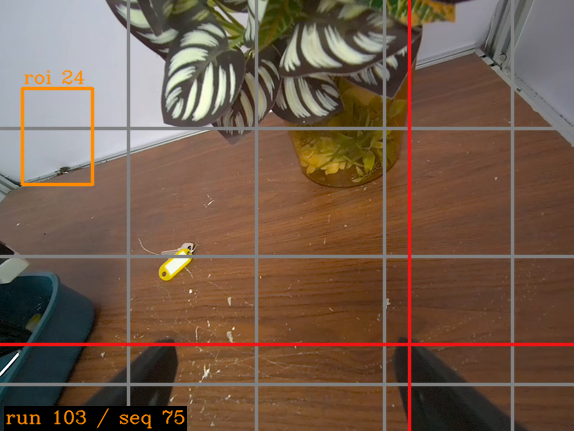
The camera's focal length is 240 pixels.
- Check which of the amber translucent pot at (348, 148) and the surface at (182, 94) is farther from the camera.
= amber translucent pot at (348, 148)
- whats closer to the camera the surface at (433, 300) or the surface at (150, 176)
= surface at (433, 300)
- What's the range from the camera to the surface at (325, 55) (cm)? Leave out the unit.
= 11.0
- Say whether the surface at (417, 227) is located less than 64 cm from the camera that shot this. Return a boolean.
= True
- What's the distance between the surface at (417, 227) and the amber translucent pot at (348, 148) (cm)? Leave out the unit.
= 10.9
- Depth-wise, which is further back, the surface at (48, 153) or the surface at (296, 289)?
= surface at (48, 153)
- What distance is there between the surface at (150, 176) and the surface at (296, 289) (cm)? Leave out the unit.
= 40.6
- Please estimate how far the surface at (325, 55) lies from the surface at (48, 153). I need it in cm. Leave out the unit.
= 79.7
